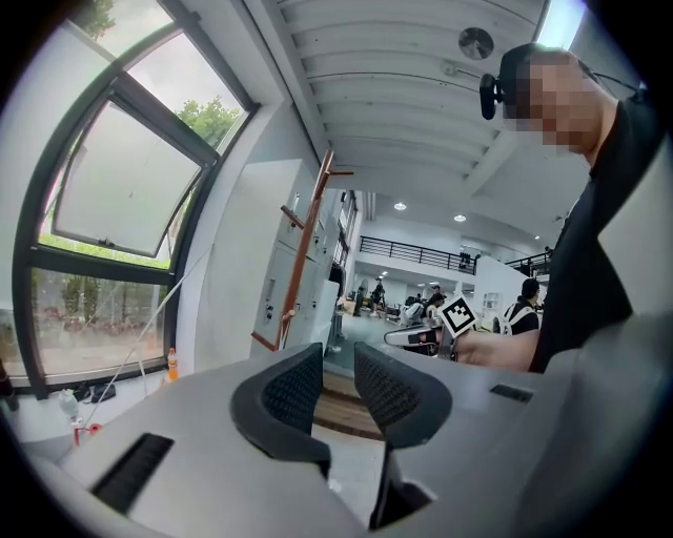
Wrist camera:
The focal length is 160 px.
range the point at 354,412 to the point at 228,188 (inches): 86.6
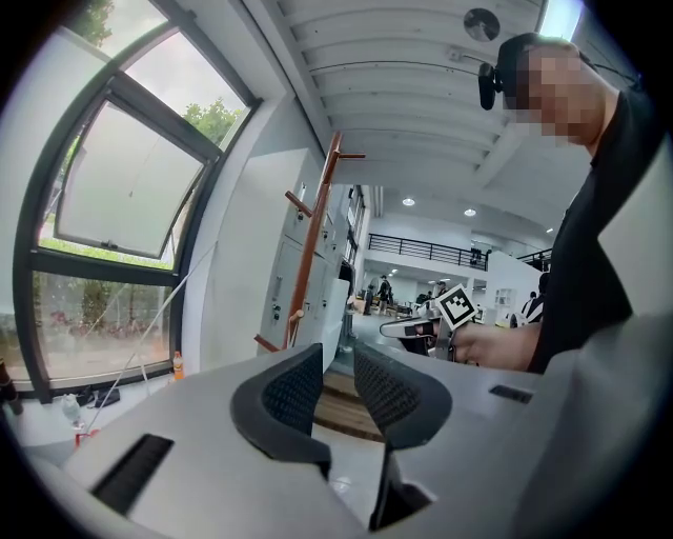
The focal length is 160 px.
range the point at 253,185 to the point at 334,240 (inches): 29.9
